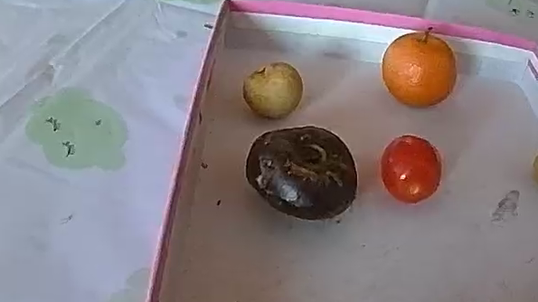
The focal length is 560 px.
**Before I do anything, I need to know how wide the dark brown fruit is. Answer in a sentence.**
The breadth of the dark brown fruit is about 4.3 cm.

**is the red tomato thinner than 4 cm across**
yes

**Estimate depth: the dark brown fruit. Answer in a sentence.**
The depth of the dark brown fruit is 20.2 cm.

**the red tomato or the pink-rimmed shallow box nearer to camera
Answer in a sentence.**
Looking at the red tomato and the pink-rimmed shallow box, the camera sits closer to the pink-rimmed shallow box.

